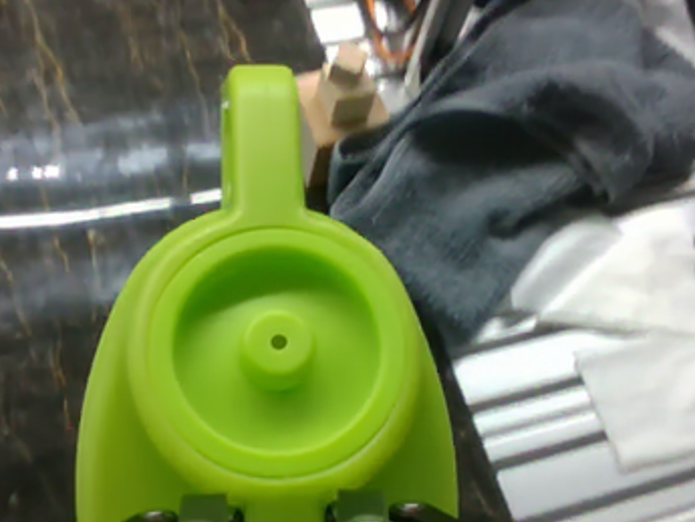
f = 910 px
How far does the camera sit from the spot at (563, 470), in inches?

Around 24.4in.

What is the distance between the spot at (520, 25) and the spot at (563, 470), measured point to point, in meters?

Close to 0.344m.

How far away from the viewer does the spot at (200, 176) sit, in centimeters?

I'd estimate 66.9cm.

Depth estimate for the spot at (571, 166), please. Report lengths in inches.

About 26.6in from the camera.

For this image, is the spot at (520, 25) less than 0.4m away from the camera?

No.

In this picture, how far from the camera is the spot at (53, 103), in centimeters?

Close to 67.5cm.

